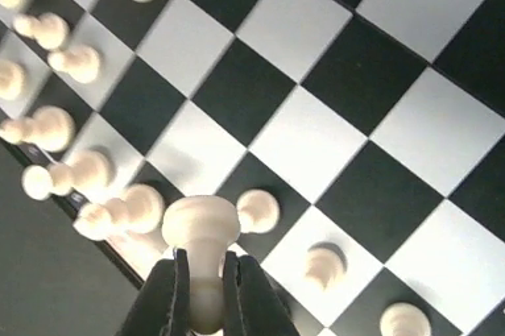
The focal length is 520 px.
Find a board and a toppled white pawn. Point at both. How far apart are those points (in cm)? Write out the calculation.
Board: at (415, 90), depth ≈ 17.5 cm
Toppled white pawn: at (199, 224), depth ≈ 9.9 cm
Difference across the image ≈ 8.0 cm
Depth difference = 17.5 − 9.9 = 7.6 cm
Distance = √(difference across the image² + depth difference²) = √(8.0² + 7.6²) = 11.0 cm
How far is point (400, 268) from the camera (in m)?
0.176
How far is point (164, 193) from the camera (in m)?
0.212
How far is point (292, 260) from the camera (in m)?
0.191
